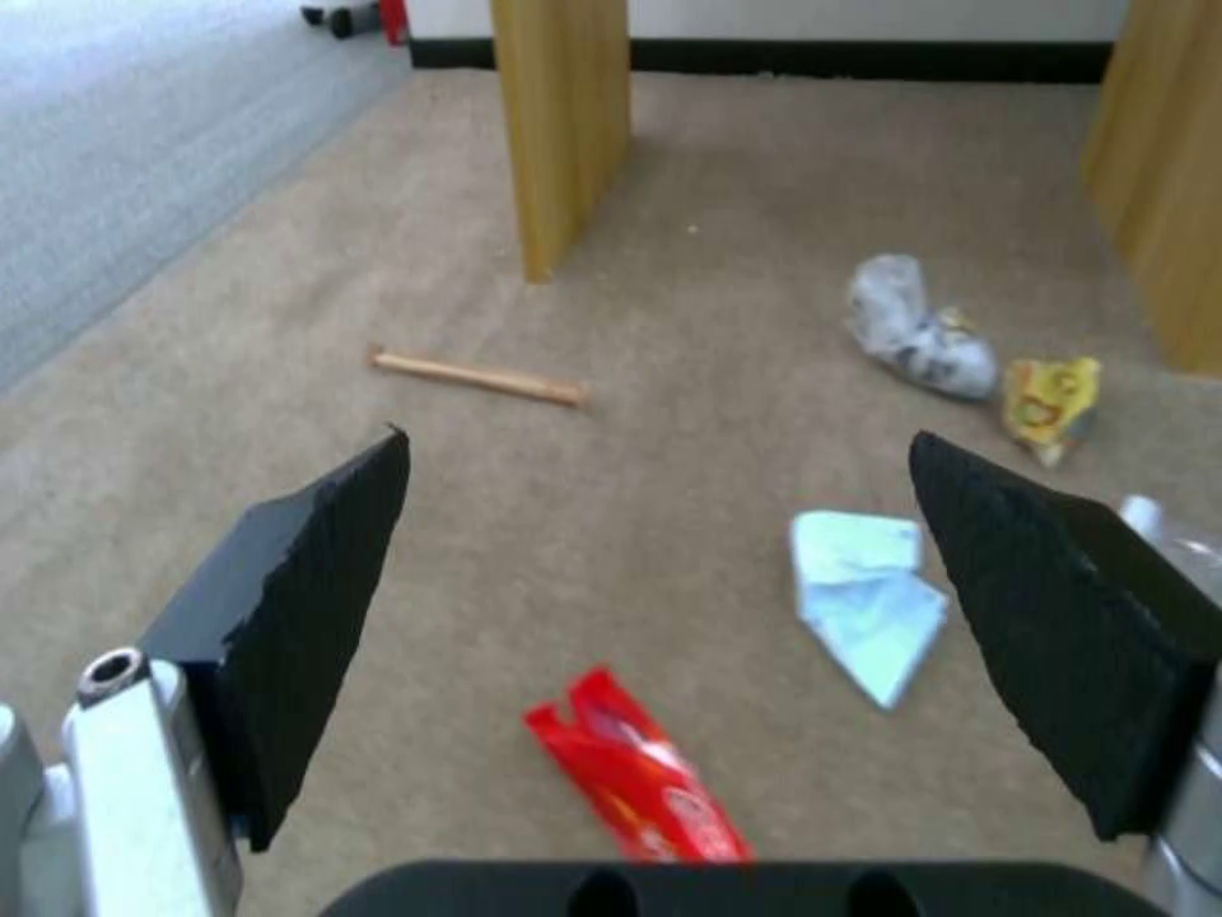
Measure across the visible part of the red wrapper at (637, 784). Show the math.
Actual span: about 5.9 cm
Edges: (599, 815), (679, 752)
Span in the image = sqrt((679 - 599)^2 + (815 - 752)^2) = 102 px
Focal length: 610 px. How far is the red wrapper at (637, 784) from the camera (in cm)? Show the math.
Distance from the camera = focal length * actual span / span in the image = 610 * 5.9 / 102 = 35.3 cm
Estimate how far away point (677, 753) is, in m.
0.371
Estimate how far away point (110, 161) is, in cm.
119.6
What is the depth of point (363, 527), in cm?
10.6
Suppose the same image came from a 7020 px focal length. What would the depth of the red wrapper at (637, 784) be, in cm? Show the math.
Distance from the camera = focal length * actual span / span in the image = 7020 * 5.9 / 102 = 406.1 cm
